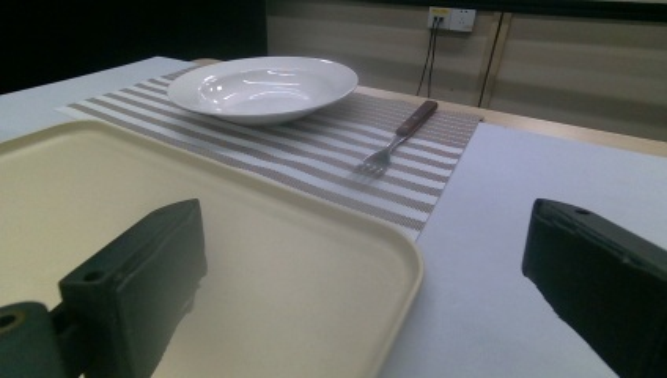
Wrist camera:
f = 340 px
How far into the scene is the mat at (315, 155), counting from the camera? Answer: 0.313 m
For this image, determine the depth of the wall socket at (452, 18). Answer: 1.297 m
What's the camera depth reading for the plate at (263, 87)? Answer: 0.446 m
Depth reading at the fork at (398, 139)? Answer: 0.336 m
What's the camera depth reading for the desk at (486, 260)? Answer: 0.206 m
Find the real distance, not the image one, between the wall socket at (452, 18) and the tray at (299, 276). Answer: 1.390 m
